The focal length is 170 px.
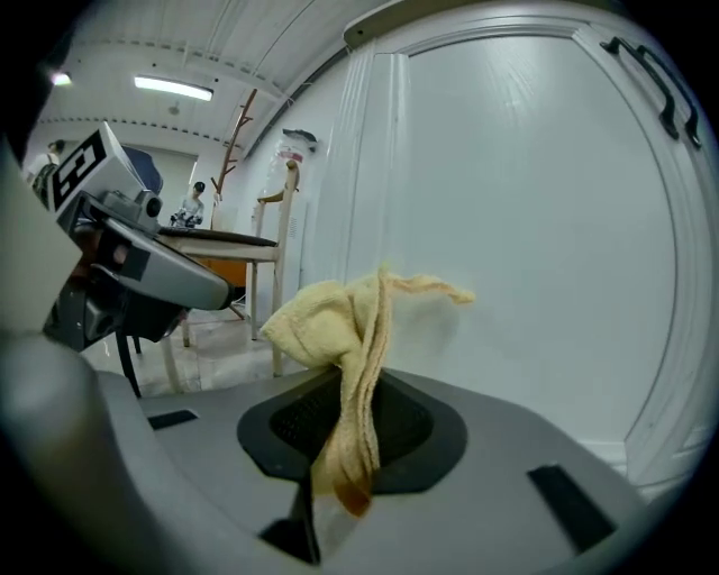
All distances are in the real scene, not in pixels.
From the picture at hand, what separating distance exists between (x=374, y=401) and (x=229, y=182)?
165.85 inches

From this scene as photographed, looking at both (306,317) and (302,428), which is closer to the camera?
(302,428)

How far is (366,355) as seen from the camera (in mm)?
91

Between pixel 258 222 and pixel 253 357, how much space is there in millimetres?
589

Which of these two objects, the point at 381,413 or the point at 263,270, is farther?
the point at 263,270

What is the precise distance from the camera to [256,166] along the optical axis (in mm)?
2219

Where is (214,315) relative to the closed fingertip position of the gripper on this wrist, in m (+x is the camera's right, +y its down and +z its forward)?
(-1.006, 0.160, 0.852)

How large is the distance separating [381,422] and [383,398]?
0.064 feet

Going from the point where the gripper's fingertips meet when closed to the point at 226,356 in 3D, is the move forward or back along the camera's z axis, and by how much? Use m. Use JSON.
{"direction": "forward", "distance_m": 0.425}

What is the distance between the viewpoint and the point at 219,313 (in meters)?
1.008

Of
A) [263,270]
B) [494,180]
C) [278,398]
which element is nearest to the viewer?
[278,398]

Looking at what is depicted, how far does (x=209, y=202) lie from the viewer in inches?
95.77

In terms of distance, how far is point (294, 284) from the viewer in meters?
1.077

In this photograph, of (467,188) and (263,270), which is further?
(263,270)

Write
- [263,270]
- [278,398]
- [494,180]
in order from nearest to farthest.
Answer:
[278,398] < [494,180] < [263,270]

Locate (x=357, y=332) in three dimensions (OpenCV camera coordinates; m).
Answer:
(-0.001, 0.030, 0.101)

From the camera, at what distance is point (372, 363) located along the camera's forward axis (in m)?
0.090

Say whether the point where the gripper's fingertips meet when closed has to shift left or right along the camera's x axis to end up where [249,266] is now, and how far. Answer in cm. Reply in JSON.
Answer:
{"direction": "left", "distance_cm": 69.3}

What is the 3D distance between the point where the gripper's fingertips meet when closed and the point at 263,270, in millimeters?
1041

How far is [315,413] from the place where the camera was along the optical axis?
7.2cm

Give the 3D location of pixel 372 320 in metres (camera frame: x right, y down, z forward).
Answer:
(0.007, 0.021, 0.096)

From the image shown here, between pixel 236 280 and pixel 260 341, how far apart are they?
3.359 feet

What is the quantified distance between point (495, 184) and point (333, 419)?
0.179 m

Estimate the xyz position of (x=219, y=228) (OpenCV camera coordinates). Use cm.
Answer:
(-43.0, -17.2, 42.1)

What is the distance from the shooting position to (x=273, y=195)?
66.0cm

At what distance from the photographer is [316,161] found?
102.5cm

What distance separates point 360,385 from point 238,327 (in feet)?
3.448
